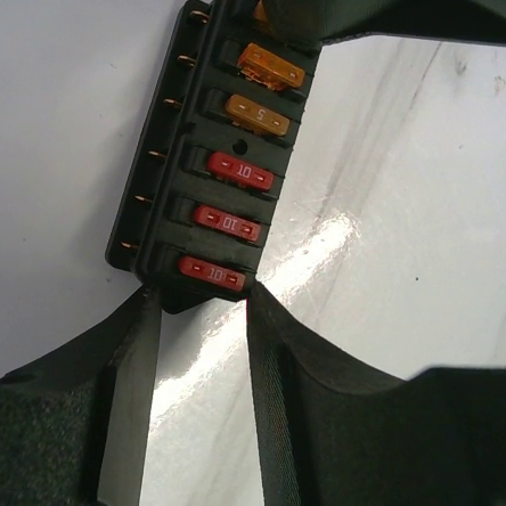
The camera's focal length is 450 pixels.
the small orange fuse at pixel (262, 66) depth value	13.1 cm.
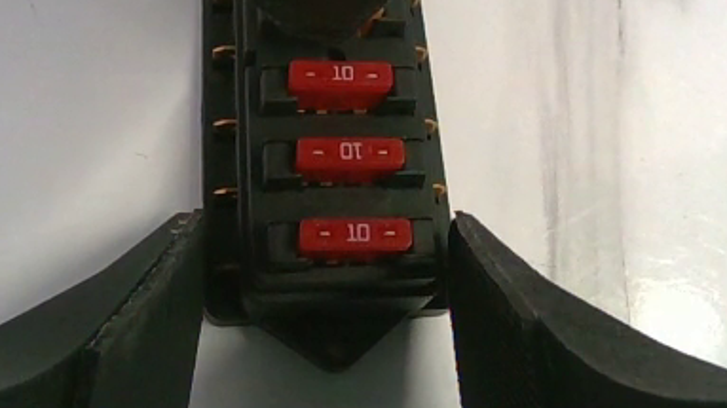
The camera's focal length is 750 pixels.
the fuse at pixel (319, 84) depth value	14.5 cm.
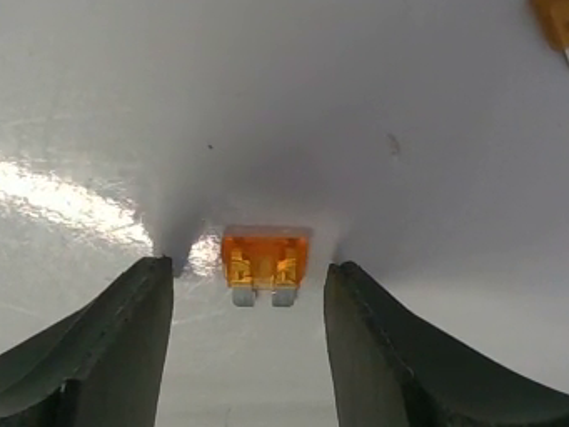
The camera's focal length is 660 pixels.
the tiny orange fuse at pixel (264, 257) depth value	14.8 cm.
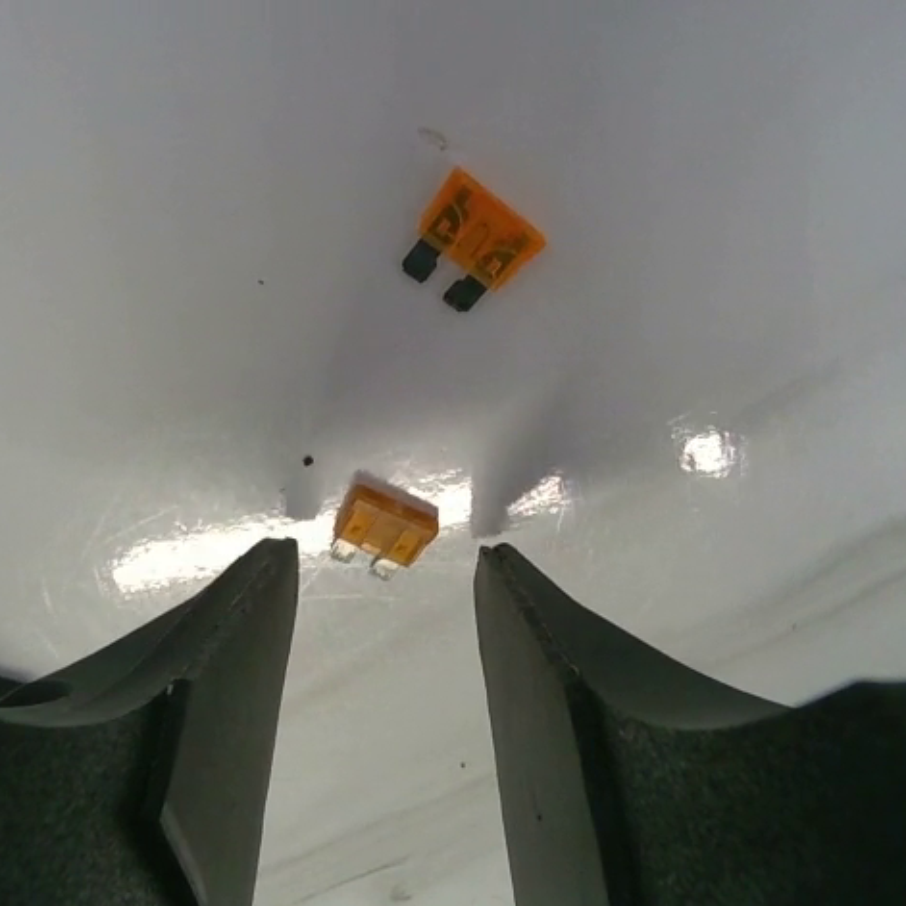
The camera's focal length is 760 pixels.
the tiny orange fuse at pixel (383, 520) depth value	15.3 cm.
